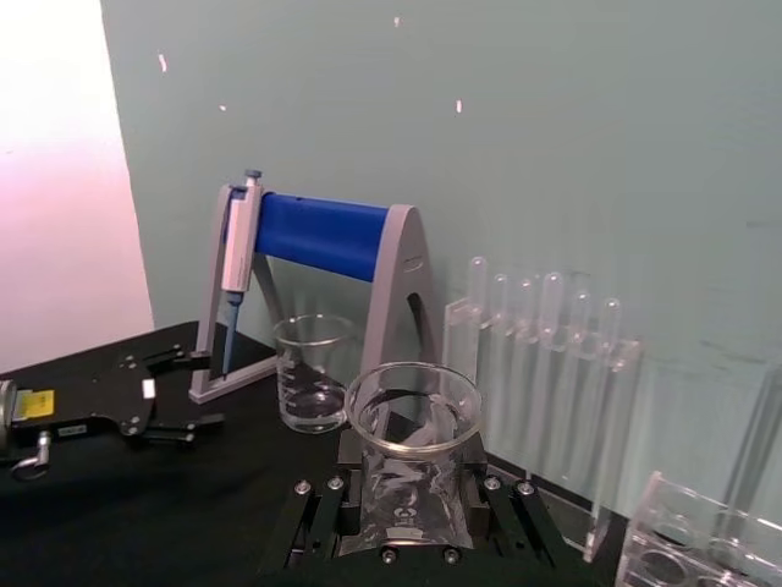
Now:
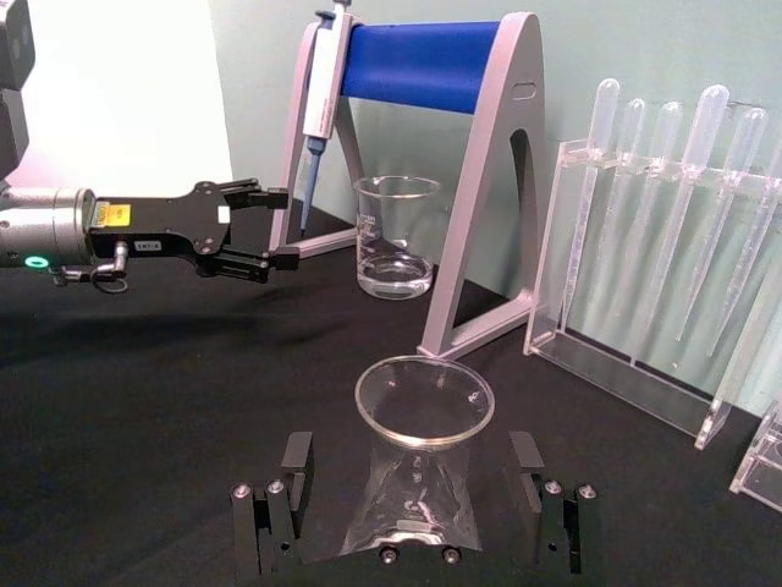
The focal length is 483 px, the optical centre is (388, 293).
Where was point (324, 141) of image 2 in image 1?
[242, 293]
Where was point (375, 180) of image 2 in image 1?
[292, 319]
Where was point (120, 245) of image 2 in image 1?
[43, 435]
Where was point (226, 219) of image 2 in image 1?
[151, 393]
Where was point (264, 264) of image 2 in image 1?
[190, 437]
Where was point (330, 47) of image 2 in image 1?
[244, 214]
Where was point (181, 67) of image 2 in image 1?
[96, 199]
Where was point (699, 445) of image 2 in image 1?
[588, 558]
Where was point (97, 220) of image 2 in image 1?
[18, 413]
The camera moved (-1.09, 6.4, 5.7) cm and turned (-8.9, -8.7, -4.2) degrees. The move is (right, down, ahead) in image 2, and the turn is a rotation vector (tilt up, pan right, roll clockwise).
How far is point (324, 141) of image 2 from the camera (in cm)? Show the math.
Match in image 1: (242, 293)
Lens distortion: small
With the camera's turn undone = (242, 293) rotated by (8.9, 8.7, 4.2) degrees = (321, 211)
Shift in y = 211 - 141 = 70 px
Pixels from centre = 211 - 293 = -82 px
Depth = (focal length · move down - pixels from centre · move ahead) / shift = (483 · 6.4 - (-82) · 5.7) / 70 = (3091.2 - (-467.4)) / 70 = 3558.6 / 70 = 50.8 cm
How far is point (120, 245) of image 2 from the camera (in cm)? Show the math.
Match in image 1: (43, 435)
Lens distortion: small
With the camera's turn undone = (43, 435) rotated by (8.9, 8.7, 4.2) degrees = (145, 328)
Shift in y = 328 - 245 = 83 px
Pixels from centre = 328 - 293 = 35 px
Depth = (focal length · move down - pixels from centre · move ahead) / shift = (483 · 6.4 - 35 · 5.7) / 83 = (3091.2 - 199.5) / 83 = 2891.7 / 83 = 34.8 cm
